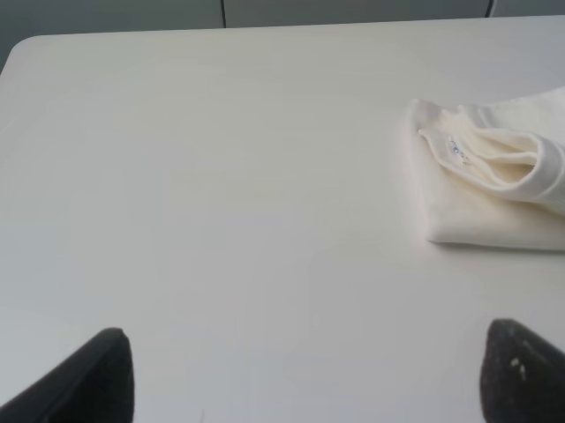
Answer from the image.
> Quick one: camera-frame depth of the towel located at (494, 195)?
44 centimeters
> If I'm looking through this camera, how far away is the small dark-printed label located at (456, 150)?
51 centimeters
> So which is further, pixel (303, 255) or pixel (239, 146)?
pixel (239, 146)
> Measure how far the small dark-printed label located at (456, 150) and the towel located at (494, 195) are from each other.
8 centimeters
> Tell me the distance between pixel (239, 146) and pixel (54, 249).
20 centimeters
